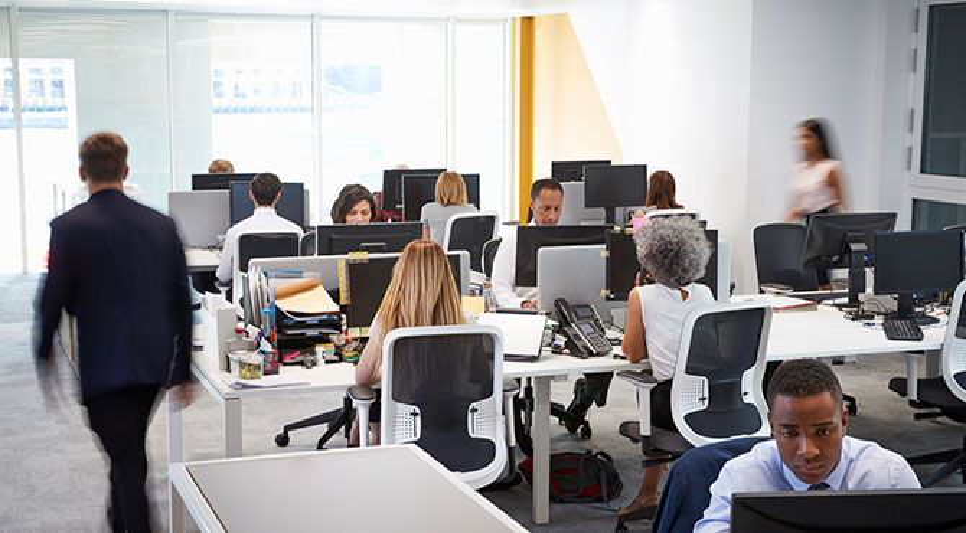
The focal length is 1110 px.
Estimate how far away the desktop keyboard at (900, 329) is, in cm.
537.1
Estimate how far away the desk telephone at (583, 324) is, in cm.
498.0
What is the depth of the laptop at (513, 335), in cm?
484.4
